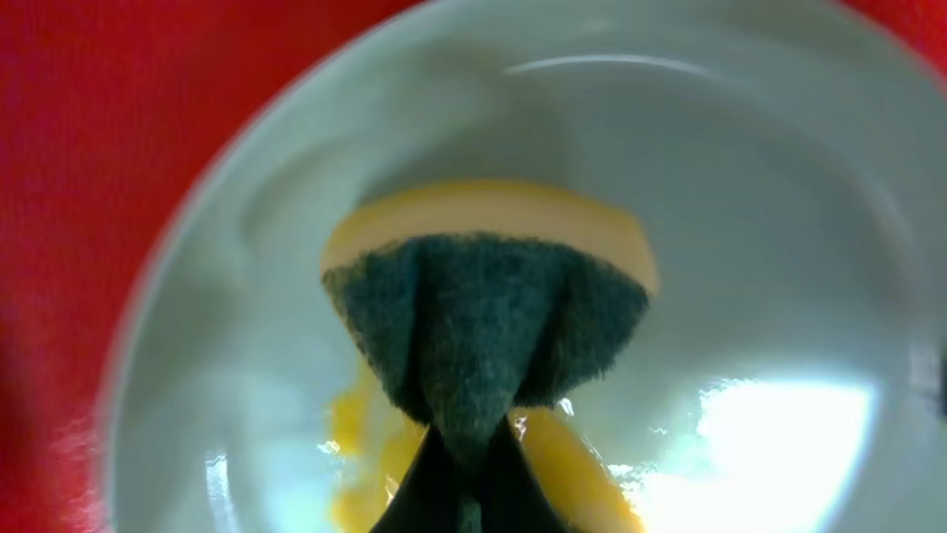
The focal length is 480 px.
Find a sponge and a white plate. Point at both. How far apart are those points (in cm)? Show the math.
Sponge: at (491, 273), depth ≈ 9.2 cm
White plate: at (734, 116), depth ≈ 9.9 cm
Difference in the image plane ≈ 6.0 cm
Depth difference = 9.9 − 9.2 = 0.7 cm
Straight-line distance = √(difference in the image plane² + depth difference²) = √(6.0² + 0.7²) = 6.0 cm
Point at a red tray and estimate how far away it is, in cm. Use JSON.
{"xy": [136, 79], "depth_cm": 8.8}
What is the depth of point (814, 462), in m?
0.120
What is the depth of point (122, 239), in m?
0.092
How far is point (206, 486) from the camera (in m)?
0.103
